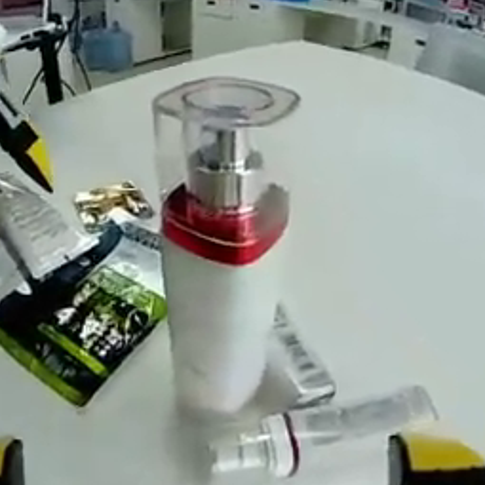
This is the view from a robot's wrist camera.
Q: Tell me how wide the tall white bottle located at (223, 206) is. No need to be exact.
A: 4 centimeters.
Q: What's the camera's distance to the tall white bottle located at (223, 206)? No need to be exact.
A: 12 centimeters.
